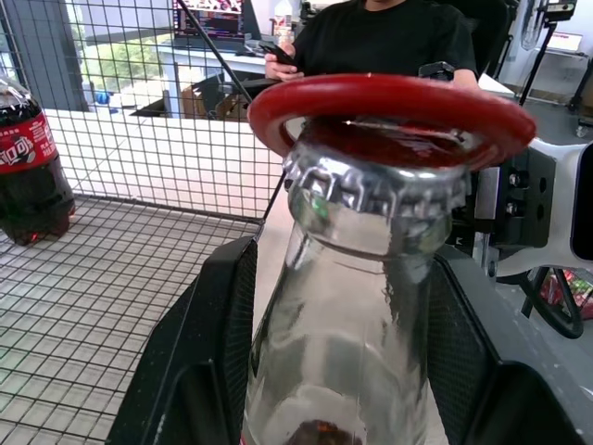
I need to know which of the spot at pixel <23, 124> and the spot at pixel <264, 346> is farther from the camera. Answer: spot at pixel <23, 124>
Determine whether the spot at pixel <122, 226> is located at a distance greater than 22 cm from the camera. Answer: Yes
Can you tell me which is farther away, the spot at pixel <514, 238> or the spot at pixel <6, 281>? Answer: spot at pixel <6, 281>
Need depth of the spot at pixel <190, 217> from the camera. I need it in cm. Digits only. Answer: 35.2
